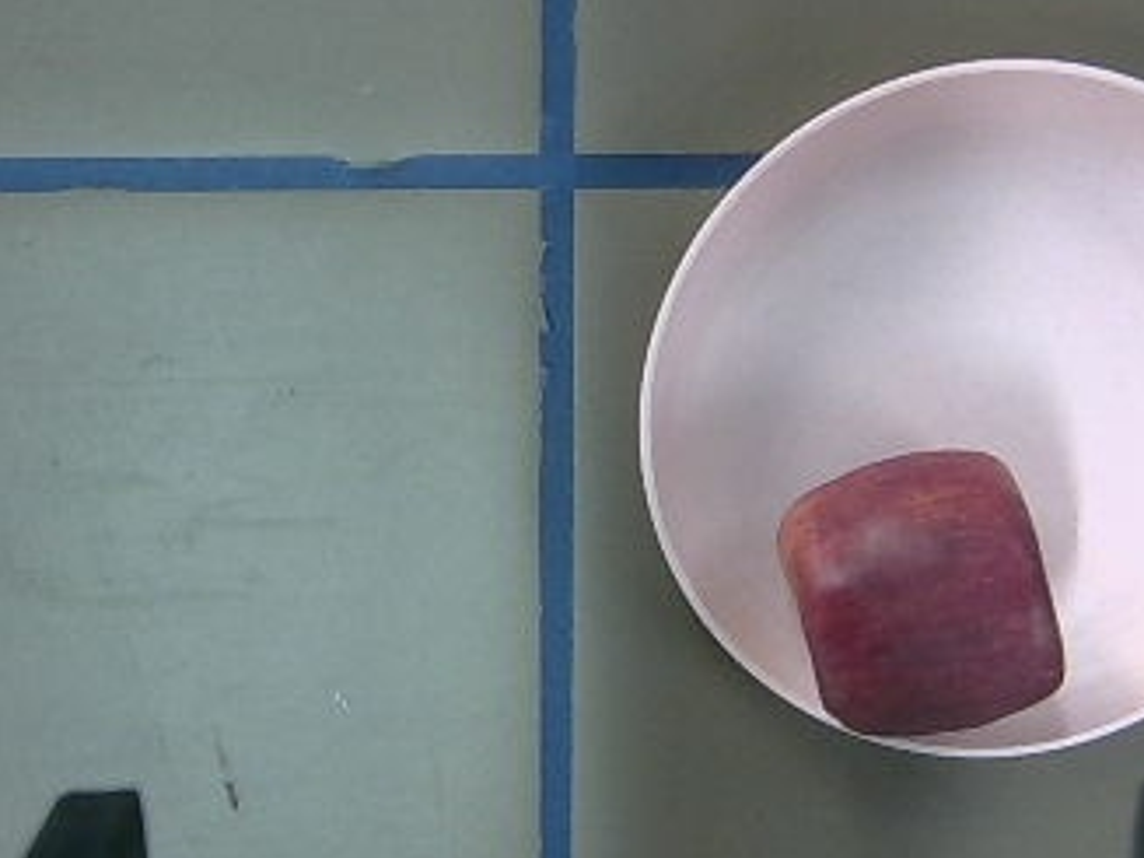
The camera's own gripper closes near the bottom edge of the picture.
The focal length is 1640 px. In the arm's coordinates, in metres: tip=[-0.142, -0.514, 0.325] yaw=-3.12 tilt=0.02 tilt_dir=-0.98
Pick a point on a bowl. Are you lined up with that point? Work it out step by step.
Bowl: pixel (1023, 260)
Going straight down, the gripper lands at: (594, 352)
Gap right in the picture ~ 0.123 m
Gap up in the picture ~ 0.024 m
Picture right, in the arm's axes = (cos(yaw), sin(yaw)) = (cos(-3.12), sin(-3.12)) = (-1.000, -0.022)
Picture up, in the arm's axes = (-sin(yaw), cos(yaw)) = (0.022, -1.000)
Move = gap right * picture right + gap up * picture up = 0.123 * (-1.000, -0.022) + 0.024 * (0.022, -1.000) = (-0.122, -0.027) m
New position = tip + move = (-0.142, -0.514) + (-0.122, -0.027) = (-0.264, -0.541) m
Distance to move = sqrt((-0.122)**2 + (-0.027)**2) = 0.125 m
Lined up (within 0.02 m)? 0.125 >= 0.02, so no
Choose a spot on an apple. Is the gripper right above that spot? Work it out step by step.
Apple: pixel (914, 558)
Going straight down, the gripper lands at: (594, 352)
Gap right in the picture ~ 0.079 m
Gap up in the picture ~ -0.044 m
Picture right, in the arm's axes = (cos(yaw), sin(yaw)) = (cos(-3.12), sin(-3.12)) = (-1.000, -0.022)
Picture up, in the arm's axes = (-sin(yaw), cos(yaw)) = (0.022, -1.000)
Move = gap right * picture right + gap up * picture up = 0.079 * (-1.000, -0.022) + (-0.044) * (0.022, -1.000) = (-0.080, 0.042) m
New position = tip + move = (-0.142, -0.514) + (-0.080, 0.042) = (-0.222, -0.472) m
Distance to move = sqrt((-0.080)**2 + 0.042**2) = 0.090 m
Lined up (within 0.02 m)? 0.090 >= 0.02, so no
